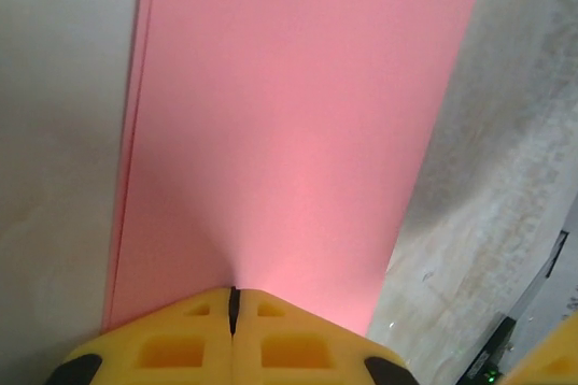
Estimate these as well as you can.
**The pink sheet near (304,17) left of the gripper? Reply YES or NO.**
NO

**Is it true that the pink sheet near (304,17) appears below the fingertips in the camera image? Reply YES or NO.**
NO

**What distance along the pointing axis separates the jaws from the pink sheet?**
Approx. 1.3 centimeters

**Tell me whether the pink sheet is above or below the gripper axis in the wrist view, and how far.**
6.1 centimeters up

